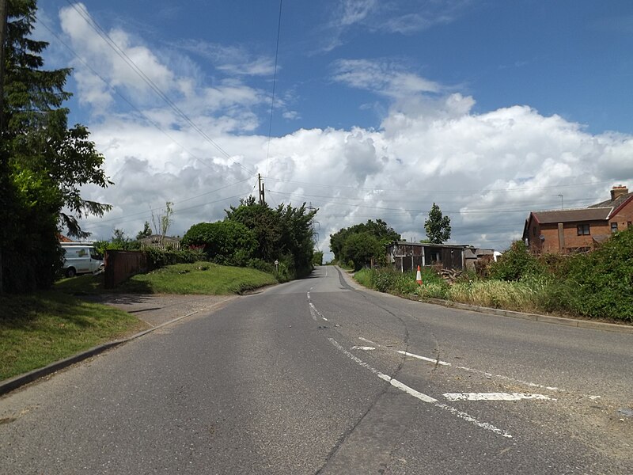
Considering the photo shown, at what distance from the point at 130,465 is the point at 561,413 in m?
4.22

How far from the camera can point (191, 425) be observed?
5184mm

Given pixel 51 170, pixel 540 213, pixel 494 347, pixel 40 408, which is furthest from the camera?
pixel 540 213

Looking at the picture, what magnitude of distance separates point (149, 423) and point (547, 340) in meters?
7.55

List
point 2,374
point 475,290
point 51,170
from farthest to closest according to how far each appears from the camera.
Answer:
point 51,170
point 475,290
point 2,374

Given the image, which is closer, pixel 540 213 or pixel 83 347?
pixel 83 347

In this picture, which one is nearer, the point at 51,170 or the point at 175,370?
the point at 175,370

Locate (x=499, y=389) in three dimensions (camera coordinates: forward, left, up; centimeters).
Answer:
(613, -225, -187)

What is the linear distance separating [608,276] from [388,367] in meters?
7.02

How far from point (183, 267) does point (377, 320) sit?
21.1 meters

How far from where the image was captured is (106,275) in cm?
2395

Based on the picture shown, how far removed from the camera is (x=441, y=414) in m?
5.26

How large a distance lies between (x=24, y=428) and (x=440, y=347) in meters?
6.57

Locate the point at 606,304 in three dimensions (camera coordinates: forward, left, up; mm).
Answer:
(11445, -6635, -1530)

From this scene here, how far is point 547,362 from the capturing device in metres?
7.60

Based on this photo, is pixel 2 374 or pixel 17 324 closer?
pixel 2 374

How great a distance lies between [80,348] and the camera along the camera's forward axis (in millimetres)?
9531

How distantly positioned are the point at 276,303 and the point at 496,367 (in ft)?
45.7

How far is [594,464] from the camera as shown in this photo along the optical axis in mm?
3953

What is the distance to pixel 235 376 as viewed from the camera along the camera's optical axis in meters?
7.31

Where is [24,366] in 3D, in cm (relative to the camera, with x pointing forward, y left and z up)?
(771, 450, -198)

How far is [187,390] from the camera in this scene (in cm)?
659

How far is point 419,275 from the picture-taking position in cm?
2216
